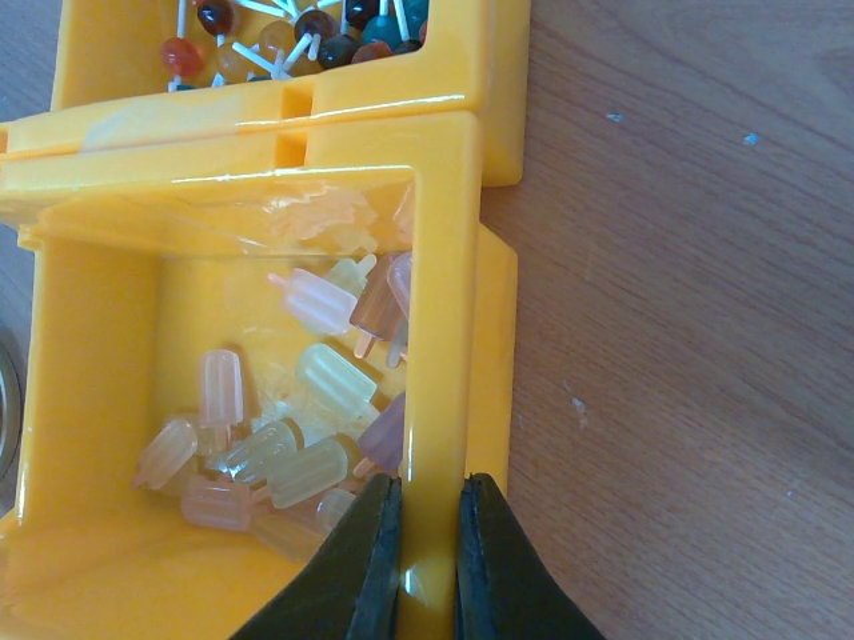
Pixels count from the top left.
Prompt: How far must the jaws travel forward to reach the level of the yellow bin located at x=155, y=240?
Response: About 9.4 centimetres, forward only.

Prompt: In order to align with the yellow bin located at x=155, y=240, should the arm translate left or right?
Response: My answer: left.

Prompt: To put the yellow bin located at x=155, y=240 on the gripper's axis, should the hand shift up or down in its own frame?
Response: It's up in the gripper's frame.

